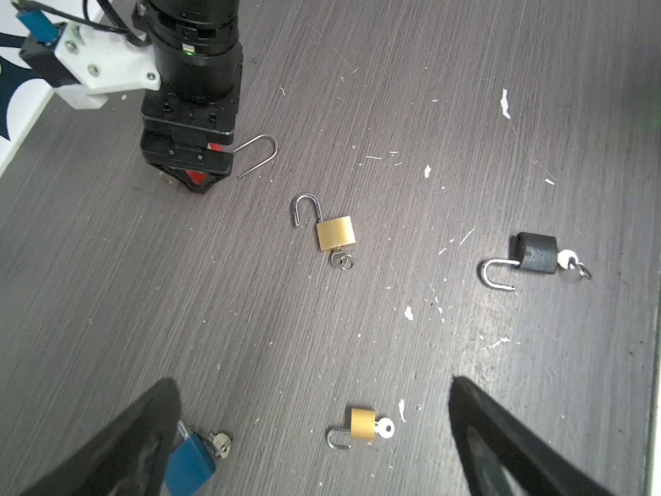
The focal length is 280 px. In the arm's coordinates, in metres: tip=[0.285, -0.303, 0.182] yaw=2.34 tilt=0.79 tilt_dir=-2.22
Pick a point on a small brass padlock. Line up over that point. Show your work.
Small brass padlock: pixel (363, 424)
Going straight down, the gripper lands at: (336, 356)
Offset right in the picture ≈ 0.021 m
Offset up in the picture ≈ -0.048 m
Picture right, in the arm's axes = (cos(yaw), sin(yaw)) = (cos(2.34), sin(2.34)) = (-0.696, 0.718)
Picture up, in the arm's axes = (-sin(yaw), cos(yaw)) = (-0.718, -0.696)
Move = offset right · picture right + offset up · picture up = 0.021 · (-0.696, 0.718) + (-0.048) · (-0.718, -0.696) = (0.020, 0.048) m
Goal = tip + move = (0.285, -0.303) + (0.020, 0.048) = (0.305, -0.255) m
Length of the move = √(0.020² + 0.048²) = 0.052 m
Already lined up (within 0.02 m)? 0.052 ≥ 0.02, so no
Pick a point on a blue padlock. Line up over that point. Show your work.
Blue padlock: pixel (190, 466)
Going straight down, the gripper lands at: (336, 356)
Offset right in the picture ≈ -0.125 m
Offset up in the picture ≈ -0.081 m
Picture right, in the arm's axes = (cos(yaw), sin(yaw)) = (cos(2.34), sin(2.34)) = (-0.696, 0.718)
Picture up, in the arm's axes = (-sin(yaw), cos(yaw)) = (-0.718, -0.696)
Move = offset right · picture right + offset up · picture up = -0.125 · (-0.696, 0.718) + (-0.081) · (-0.718, -0.696) = (0.145, -0.033) m
Goal = tip + move = (0.285, -0.303) + (0.145, -0.033) = (0.430, -0.336) m
Length of the move = √(0.145² + (-0.033)²) = 0.149 m
Already lined up (within 0.02 m)? 0.149 ≥ 0.02, so no
